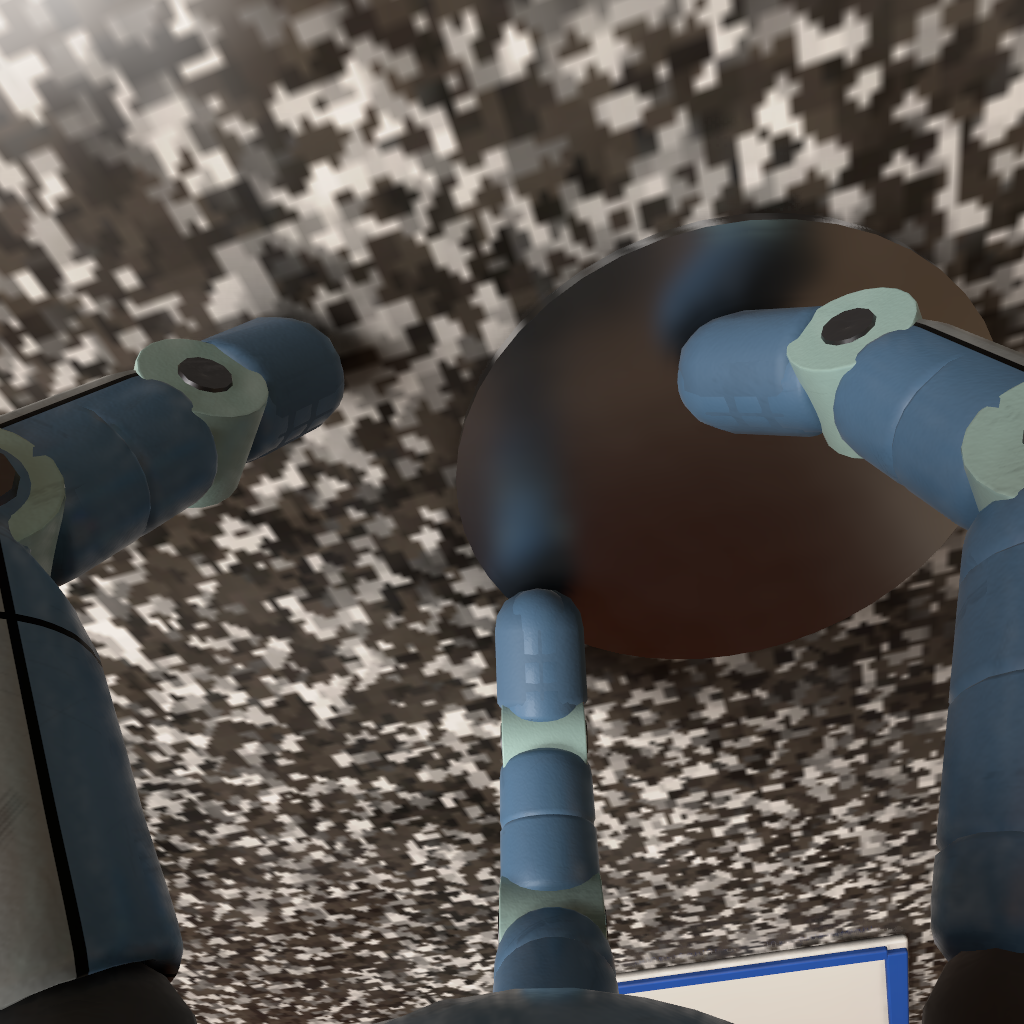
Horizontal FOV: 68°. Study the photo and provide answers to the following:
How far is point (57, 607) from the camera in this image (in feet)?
0.214

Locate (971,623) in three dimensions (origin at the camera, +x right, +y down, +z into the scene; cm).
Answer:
(3.9, 0.9, 6.4)

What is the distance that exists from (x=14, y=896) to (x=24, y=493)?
37 mm

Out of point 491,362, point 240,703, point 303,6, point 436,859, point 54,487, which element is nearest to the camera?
point 54,487

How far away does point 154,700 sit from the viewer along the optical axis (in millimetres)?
188

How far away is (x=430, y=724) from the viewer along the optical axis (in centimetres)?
19.6

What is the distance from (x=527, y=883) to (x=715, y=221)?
11.2 centimetres

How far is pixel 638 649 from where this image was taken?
173mm

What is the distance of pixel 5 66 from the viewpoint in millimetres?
102

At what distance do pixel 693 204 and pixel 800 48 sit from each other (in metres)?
0.023

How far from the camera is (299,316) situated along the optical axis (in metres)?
0.124

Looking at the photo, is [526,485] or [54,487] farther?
[526,485]

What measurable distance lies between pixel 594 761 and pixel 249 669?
9.4cm

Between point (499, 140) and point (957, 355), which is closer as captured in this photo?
point (957, 355)

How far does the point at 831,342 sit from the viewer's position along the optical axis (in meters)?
0.097

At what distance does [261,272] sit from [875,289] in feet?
0.295

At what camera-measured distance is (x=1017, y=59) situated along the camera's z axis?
0.335 feet

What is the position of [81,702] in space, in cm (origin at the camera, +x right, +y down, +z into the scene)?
(-3.4, 1.5, 6.0)

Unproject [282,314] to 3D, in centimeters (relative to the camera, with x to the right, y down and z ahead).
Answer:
(-3.8, -3.2, 12.4)

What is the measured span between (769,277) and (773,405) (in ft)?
0.083

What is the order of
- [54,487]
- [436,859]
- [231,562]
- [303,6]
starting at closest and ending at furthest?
[54,487]
[303,6]
[231,562]
[436,859]

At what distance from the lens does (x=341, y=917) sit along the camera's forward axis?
0.267 meters

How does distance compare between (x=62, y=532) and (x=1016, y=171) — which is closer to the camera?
(x=62, y=532)
